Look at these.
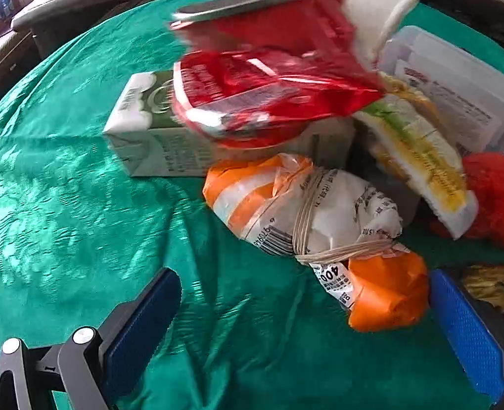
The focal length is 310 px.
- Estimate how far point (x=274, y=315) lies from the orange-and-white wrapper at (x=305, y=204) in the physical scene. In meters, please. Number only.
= 0.048
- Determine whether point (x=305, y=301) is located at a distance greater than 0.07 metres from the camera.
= yes
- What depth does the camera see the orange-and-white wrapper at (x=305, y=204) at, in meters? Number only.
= 0.107
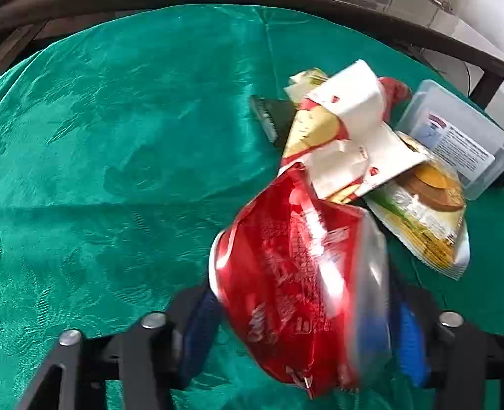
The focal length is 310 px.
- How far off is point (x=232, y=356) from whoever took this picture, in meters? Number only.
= 0.116
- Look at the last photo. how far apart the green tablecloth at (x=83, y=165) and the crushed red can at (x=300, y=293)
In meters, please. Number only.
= 0.145
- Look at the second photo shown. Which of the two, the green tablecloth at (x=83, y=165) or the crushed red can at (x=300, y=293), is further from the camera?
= green tablecloth
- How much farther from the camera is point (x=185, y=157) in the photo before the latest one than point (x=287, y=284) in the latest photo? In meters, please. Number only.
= 0.050
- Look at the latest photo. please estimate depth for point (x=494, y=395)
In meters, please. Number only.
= 0.105
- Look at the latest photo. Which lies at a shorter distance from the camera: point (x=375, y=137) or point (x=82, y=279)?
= point (x=82, y=279)
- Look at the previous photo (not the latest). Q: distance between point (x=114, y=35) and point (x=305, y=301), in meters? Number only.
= 0.327
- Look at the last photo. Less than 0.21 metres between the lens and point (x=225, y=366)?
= yes
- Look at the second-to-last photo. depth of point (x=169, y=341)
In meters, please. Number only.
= 0.114
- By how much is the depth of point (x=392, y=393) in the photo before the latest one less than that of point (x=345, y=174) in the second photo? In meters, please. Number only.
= 0.067
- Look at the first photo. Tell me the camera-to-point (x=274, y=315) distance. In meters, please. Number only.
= 0.118
